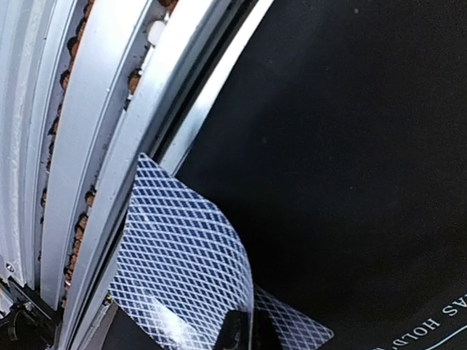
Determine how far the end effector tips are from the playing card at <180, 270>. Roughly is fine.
I'd put it at 3 centimetres.
